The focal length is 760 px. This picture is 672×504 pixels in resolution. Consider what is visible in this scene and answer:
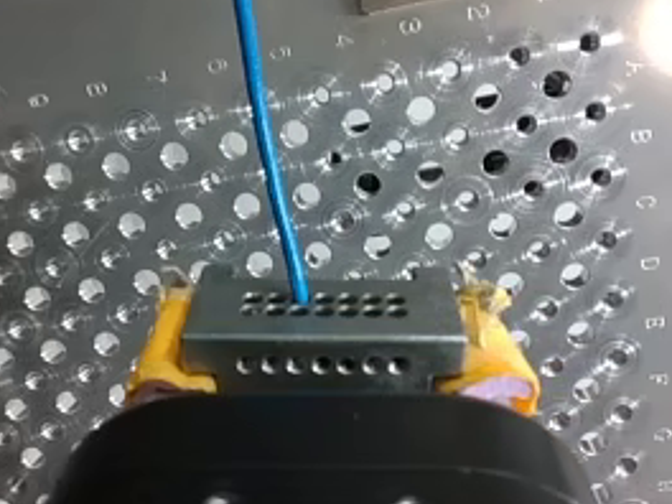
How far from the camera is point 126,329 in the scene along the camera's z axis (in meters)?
0.272

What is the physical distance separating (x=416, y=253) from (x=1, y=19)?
155mm

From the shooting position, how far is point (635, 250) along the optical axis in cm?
26.4

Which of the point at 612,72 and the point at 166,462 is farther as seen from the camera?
the point at 612,72

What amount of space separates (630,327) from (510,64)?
0.101 metres

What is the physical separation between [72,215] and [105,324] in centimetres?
4.1

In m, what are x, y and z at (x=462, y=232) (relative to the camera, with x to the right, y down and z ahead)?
(0.042, -0.006, 0.259)

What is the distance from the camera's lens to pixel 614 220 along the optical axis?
0.859ft

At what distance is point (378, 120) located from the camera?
0.248 m

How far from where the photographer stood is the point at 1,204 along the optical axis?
0.865 feet

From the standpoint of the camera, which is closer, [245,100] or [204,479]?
[204,479]

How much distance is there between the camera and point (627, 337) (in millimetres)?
272

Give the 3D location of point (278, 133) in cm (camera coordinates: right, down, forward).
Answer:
(-1.9, -3.9, 25.1)

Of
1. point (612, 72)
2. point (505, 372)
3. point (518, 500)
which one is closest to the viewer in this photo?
point (518, 500)

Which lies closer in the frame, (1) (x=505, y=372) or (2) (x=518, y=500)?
(2) (x=518, y=500)

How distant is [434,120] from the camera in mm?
249

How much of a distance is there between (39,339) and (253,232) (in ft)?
0.291

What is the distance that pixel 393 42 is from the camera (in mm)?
242

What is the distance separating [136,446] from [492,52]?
0.643 feet

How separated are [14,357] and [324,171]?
133 millimetres

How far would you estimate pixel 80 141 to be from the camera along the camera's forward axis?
0.845 ft

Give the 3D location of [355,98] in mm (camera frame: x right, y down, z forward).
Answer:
(6, -49, 247)

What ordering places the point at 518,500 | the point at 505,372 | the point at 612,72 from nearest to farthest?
the point at 518,500, the point at 505,372, the point at 612,72
